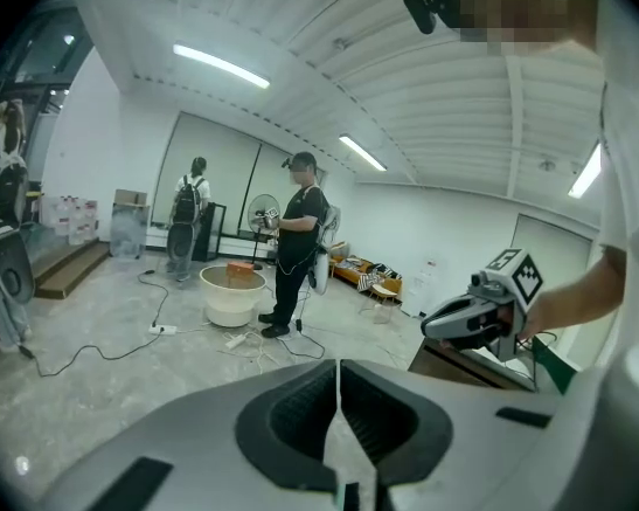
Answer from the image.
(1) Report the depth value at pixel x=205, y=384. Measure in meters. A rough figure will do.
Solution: Maybe 0.87 m.
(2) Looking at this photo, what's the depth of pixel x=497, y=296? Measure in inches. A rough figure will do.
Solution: It's 7 in away.
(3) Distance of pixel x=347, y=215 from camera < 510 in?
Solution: yep
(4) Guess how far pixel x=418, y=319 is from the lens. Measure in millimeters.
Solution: 2988 mm from the camera.
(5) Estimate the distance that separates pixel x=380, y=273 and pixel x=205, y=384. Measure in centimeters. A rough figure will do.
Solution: Around 359 cm.
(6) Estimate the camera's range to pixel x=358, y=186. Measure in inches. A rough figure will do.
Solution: Depth: 197 in.
